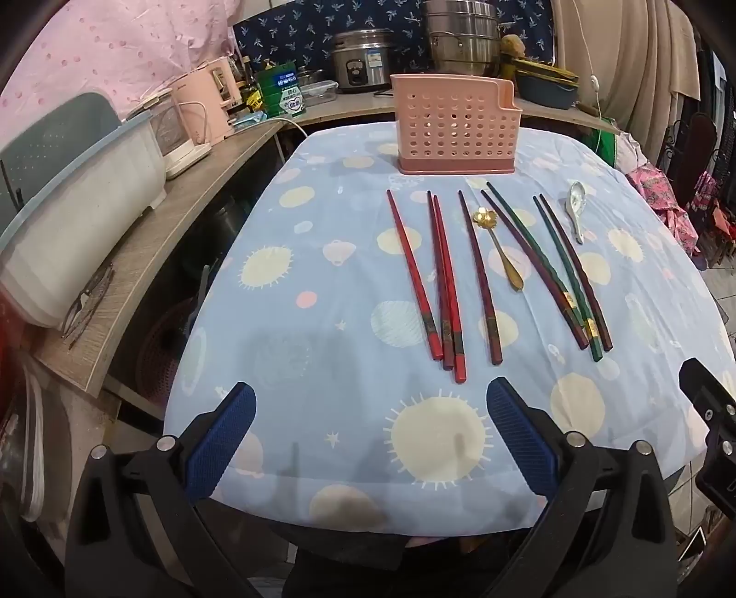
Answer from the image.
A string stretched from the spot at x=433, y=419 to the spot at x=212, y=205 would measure 0.648 m.
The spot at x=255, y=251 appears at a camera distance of 0.313 m.
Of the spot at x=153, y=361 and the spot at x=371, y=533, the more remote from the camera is the spot at x=153, y=361.
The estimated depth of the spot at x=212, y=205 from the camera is 0.573 m.
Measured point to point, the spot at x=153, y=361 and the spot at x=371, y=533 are 0.636 m apart.
